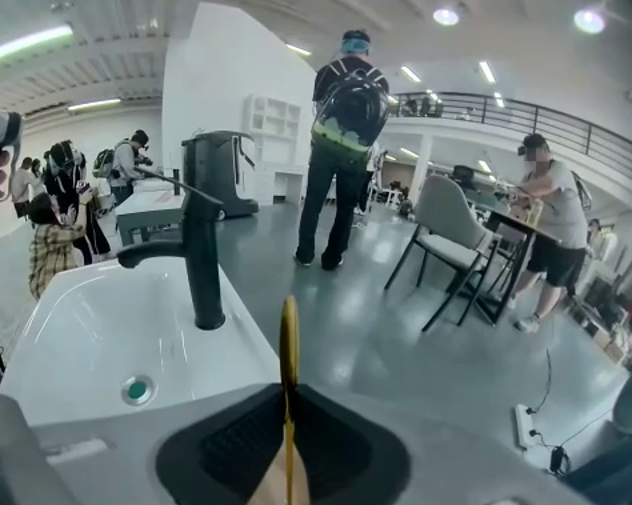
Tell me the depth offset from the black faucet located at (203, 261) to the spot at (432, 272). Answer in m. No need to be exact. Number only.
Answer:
1.7
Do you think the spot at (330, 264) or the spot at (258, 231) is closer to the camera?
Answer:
spot at (330, 264)
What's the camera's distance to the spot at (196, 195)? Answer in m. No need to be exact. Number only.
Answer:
0.2
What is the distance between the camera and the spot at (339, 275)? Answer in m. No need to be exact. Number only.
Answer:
1.5
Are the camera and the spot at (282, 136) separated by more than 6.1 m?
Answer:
Nope.
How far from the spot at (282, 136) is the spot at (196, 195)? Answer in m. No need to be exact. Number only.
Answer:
4.0
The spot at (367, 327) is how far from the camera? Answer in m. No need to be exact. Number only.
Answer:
1.0
